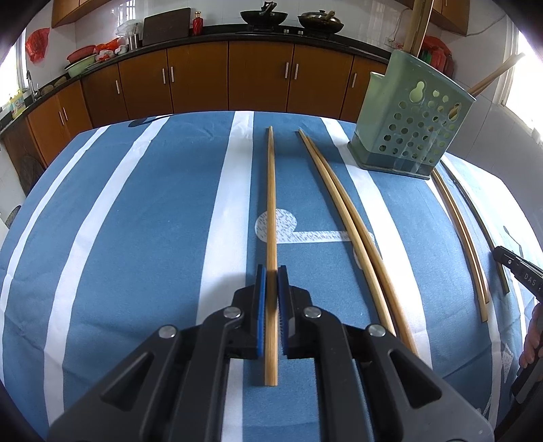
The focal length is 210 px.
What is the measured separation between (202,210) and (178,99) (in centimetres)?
134.8

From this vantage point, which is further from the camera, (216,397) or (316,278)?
(316,278)

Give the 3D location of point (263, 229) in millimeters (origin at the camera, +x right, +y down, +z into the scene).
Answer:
(-5, 6, 155)

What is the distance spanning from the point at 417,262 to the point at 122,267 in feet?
0.78

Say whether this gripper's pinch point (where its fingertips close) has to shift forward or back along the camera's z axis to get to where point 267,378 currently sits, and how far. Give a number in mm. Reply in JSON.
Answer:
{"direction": "back", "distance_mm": 41}

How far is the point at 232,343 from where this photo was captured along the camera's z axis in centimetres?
6.1

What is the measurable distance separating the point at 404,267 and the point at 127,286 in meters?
0.21

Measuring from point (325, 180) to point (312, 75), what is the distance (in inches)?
48.49

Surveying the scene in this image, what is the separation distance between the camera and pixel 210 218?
157 millimetres

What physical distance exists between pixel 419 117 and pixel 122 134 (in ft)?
1.31

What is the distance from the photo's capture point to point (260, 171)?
0.653 feet

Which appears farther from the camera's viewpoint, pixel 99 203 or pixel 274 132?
pixel 274 132

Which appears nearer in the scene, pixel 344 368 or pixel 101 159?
pixel 344 368

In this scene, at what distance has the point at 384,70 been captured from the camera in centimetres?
95.6

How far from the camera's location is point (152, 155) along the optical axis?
206 millimetres

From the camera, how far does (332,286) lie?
0.13 m

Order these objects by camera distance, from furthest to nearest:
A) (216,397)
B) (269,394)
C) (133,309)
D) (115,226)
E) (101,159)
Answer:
1. (101,159)
2. (115,226)
3. (133,309)
4. (269,394)
5. (216,397)

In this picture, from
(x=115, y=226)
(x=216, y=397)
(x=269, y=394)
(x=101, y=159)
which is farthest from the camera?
(x=101, y=159)

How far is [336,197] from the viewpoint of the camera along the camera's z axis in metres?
0.18

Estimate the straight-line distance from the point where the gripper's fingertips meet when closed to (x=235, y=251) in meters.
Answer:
0.03

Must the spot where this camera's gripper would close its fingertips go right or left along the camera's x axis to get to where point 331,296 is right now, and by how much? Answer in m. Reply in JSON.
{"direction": "right", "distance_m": 0.039}

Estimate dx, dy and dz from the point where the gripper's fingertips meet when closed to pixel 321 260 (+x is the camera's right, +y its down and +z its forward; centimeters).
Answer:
(3.6, -0.7, 1.2)

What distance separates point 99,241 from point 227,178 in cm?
13.1

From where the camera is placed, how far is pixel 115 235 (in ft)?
0.45

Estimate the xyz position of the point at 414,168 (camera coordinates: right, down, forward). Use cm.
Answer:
(18.9, -7.0, 22.2)

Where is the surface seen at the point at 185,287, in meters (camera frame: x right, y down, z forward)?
(-0.055, 0.042, 0.121)

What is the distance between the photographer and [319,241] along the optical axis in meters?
0.15
